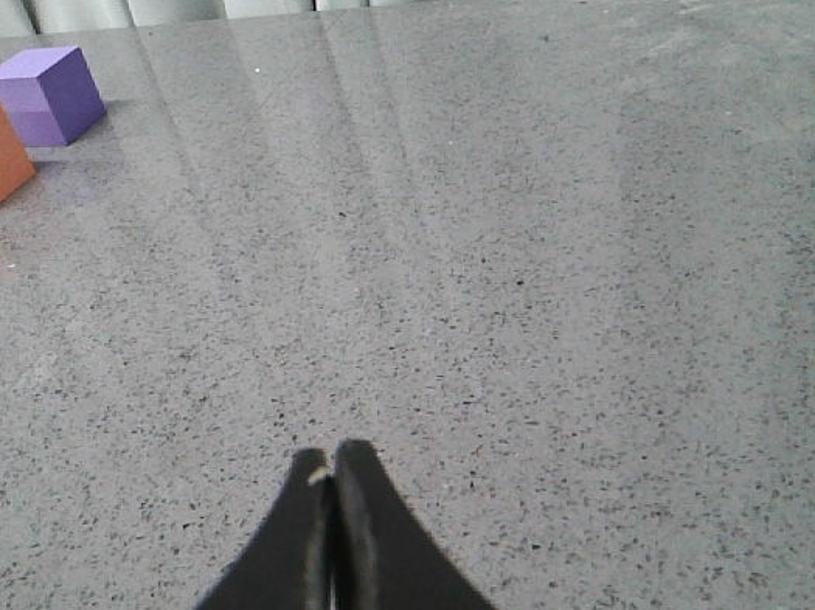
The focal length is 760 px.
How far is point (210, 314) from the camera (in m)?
0.399
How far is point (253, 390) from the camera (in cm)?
34.4
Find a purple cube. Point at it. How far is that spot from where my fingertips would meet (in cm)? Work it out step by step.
Where the fingertips would meet: pixel (345, 502), depth ≈ 11.7 cm
Purple cube: pixel (47, 93), depth ≈ 61.0 cm
Ahead = object depth − fingertip depth = 61.0 − 11.7 = 49.3 cm
Right of the fingertips ≈ -23.5 cm
Down from the fingertips ≈ -19.3 cm
Distance = √(ahead² + right² + down²) = √(49.3² + (-23.5)² + (-19.3)²) = 57.9 cm
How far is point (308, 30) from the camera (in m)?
0.730
